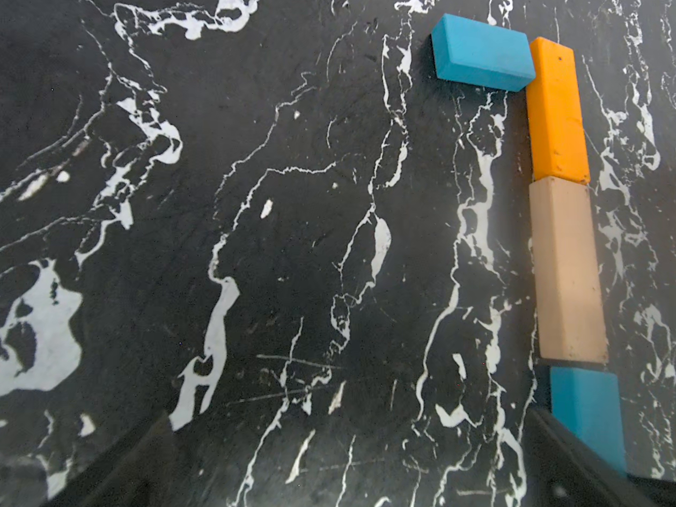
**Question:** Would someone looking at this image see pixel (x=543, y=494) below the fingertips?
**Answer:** Yes.

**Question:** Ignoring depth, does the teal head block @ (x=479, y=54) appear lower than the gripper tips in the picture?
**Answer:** No.

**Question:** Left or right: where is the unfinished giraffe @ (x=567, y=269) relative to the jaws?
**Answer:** Right.

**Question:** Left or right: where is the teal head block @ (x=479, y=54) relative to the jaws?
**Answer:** Right.

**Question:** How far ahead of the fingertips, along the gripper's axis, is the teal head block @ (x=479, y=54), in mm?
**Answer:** About 158 millimetres.

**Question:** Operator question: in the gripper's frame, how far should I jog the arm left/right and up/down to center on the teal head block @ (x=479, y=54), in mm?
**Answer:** 73 millimetres right / 76 millimetres up.

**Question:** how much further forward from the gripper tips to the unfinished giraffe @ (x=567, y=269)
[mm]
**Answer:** About 93 millimetres.

